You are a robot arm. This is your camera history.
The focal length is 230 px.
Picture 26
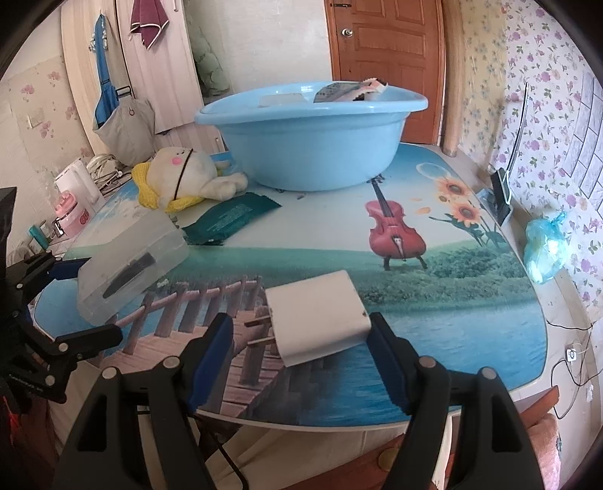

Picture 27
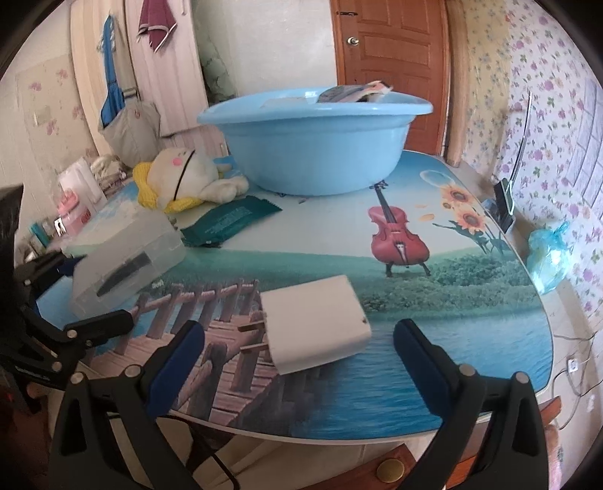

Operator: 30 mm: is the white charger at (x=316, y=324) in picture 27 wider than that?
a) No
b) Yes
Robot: b)
